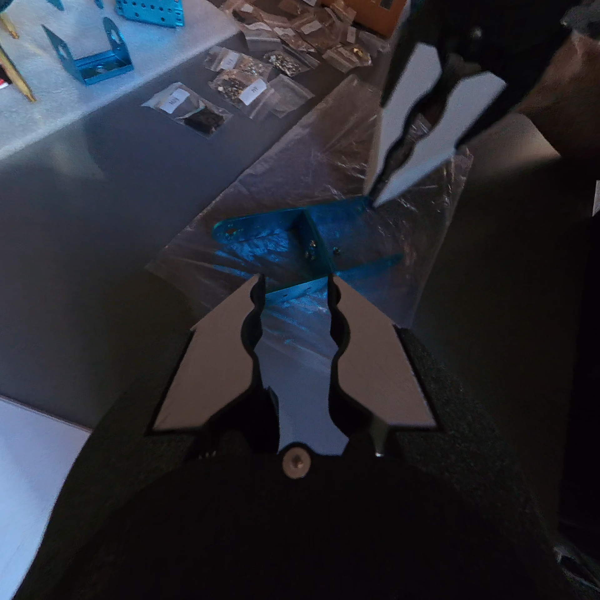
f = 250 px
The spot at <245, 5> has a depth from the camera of 290 mm.
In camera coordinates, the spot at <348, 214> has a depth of 212 mm.
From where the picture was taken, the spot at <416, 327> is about 194 mm away.
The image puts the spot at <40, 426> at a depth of 122 mm.
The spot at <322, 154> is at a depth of 237 mm.
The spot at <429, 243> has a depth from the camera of 228 mm.
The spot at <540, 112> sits 276 mm from the camera.
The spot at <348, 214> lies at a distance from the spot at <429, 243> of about 81 mm.
